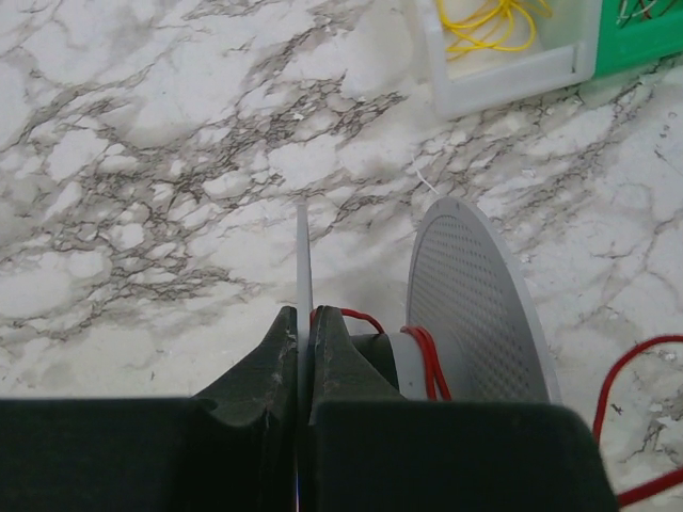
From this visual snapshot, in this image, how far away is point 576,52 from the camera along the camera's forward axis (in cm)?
33.3

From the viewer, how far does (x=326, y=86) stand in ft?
1.30

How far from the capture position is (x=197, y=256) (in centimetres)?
37.4

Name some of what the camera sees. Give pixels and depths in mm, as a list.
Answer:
- grey spool (477, 303): 168 mm

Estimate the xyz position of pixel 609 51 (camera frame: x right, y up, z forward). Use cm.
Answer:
(19.4, 14.8, 33.4)

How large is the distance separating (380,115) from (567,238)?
0.18 meters

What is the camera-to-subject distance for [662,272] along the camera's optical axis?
1.113ft

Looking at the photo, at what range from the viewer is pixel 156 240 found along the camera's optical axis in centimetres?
38.0

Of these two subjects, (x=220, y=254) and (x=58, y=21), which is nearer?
(x=220, y=254)

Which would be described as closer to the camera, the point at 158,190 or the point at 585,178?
the point at 585,178

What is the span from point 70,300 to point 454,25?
393 mm

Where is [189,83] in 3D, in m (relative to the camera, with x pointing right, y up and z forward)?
(-0.135, 0.153, 0.409)

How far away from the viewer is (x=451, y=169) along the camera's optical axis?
37.0 cm

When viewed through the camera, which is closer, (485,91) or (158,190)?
(485,91)

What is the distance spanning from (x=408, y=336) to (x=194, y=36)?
0.36 meters

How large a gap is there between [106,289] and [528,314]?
1.132 ft

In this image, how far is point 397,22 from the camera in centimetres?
40.1

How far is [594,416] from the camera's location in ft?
1.06
